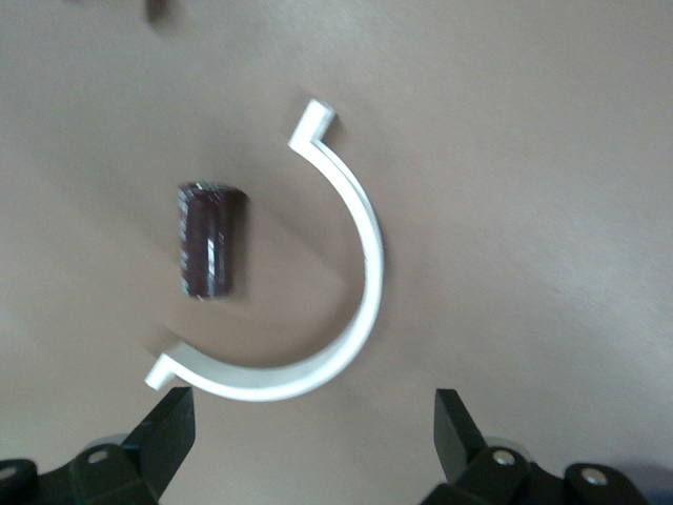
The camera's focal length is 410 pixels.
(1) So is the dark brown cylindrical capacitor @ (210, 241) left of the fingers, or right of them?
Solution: left
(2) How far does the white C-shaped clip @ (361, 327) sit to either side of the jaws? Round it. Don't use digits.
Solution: two centimetres right
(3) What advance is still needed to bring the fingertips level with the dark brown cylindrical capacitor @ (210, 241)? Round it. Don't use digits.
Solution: six centimetres
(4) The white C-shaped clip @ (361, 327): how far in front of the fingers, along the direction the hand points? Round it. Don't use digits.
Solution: six centimetres
